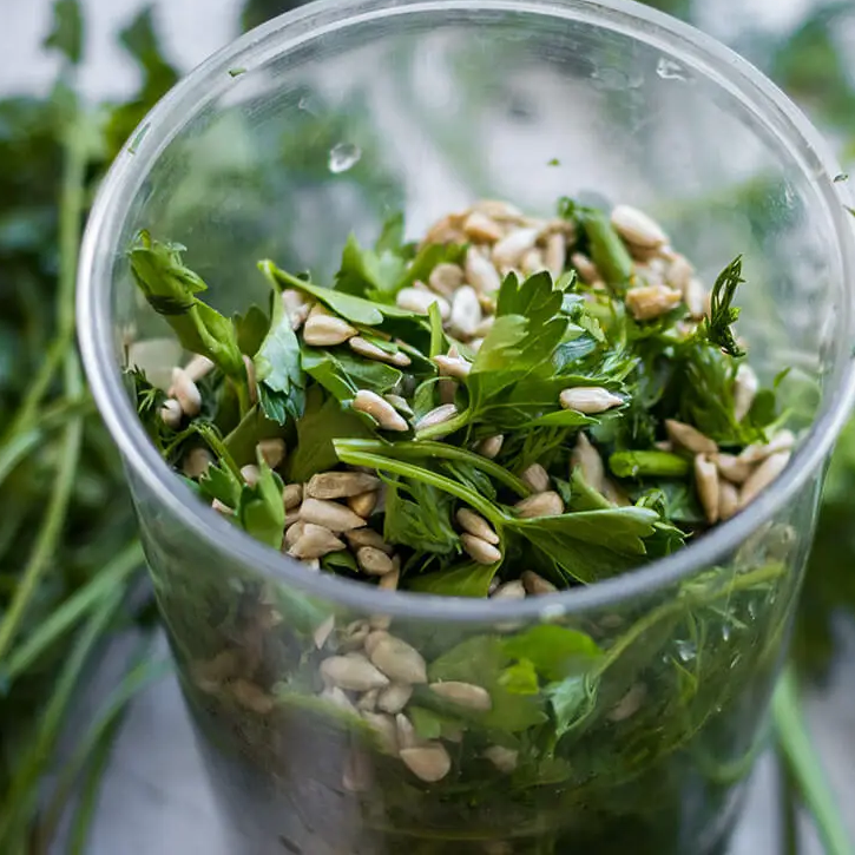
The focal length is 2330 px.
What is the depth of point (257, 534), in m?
0.27
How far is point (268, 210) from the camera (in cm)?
33.3
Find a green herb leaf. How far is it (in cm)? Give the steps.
Pixel: (281, 369)
Edges: (275, 289), (282, 421)
Size in pixels = sqrt((282 - 275)^2 + (421 - 289)^2) = 132 px
True size ≈ 1.6 cm
Depth = focal length * true size / size in pixels = 2330 * 1.6 / 132 = 28.2 cm
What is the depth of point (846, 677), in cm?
39.0
